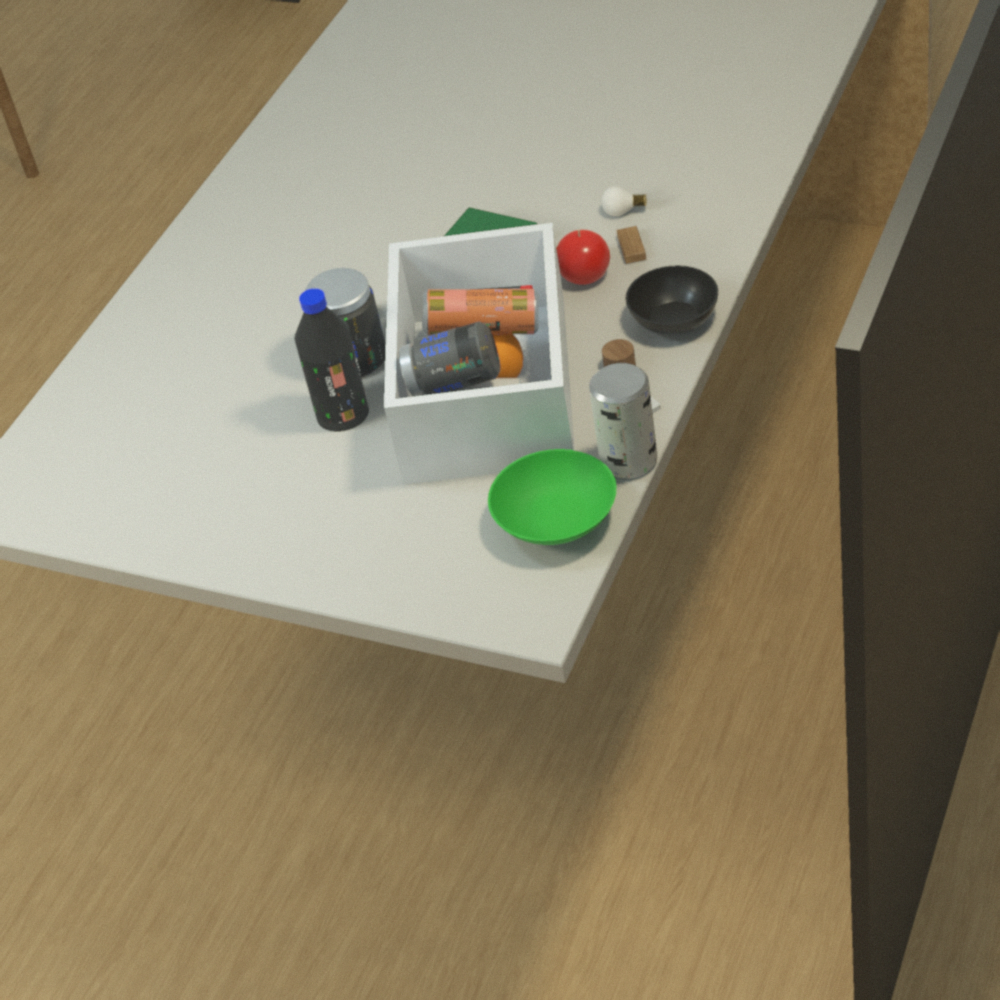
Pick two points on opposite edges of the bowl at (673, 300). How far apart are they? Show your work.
Physical size ≈ 11.0 cm
Endpoints: (625, 300), (716, 300)
Size in the image = 716 - 625 = 91 px
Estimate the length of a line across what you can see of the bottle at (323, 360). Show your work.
Physical size ≈ 6.3 cm
Endpoints: (302, 366), (354, 353)
Size in the image = √((354 - 302)² + (366 - 353)²) = 54 px
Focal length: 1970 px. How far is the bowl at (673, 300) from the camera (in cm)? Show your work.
Depth = focal length × physical size / size in the image = 1970 × 11.0 / 91 = 238.1 cm
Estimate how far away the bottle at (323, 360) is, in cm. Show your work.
Depth = focal length × physical size / size in the image = 1970 × 6.3 / 54 = 229.8 cm
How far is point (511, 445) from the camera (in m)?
2.232
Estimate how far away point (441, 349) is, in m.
2.204
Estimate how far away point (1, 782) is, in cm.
286.3
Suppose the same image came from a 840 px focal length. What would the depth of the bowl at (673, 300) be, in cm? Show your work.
Depth = focal length × physical size / size in the image = 840 × 11.0 / 91 = 101.5 cm
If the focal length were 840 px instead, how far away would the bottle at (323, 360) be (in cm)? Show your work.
Depth = focal length × physical size / size in the image = 840 × 6.3 / 54 = 98.0 cm
